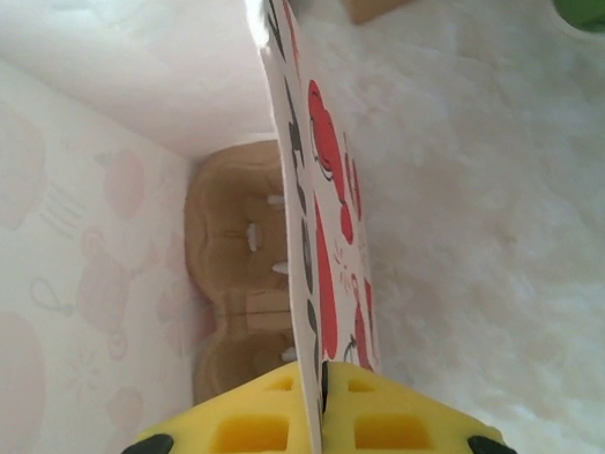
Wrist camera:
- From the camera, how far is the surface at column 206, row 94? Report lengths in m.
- Roughly 0.203 m
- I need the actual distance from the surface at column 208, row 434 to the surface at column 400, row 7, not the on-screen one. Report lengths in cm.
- Roughly 35.6 cm
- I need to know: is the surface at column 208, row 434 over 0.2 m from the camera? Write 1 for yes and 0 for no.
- 0
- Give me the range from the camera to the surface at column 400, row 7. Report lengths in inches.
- Roughly 13.6 in
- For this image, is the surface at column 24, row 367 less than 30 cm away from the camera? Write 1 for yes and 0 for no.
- 1
